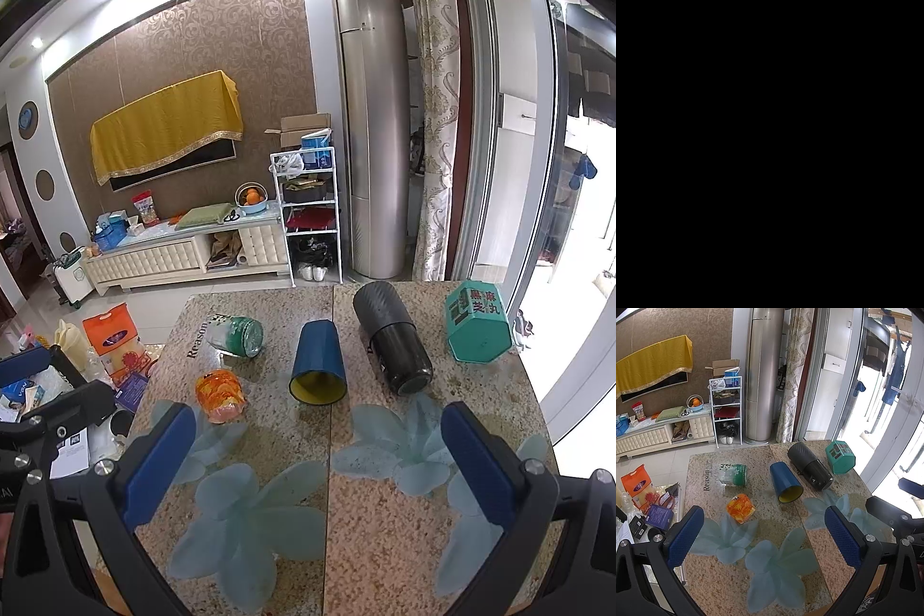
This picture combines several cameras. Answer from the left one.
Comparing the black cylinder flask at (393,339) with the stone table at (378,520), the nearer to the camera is the stone table.
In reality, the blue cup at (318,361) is sixty-eight millimetres wide.
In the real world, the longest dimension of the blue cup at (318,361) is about one hundred twenty-seven millimetres.
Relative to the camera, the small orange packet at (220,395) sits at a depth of three hundred sixty-seven millimetres.
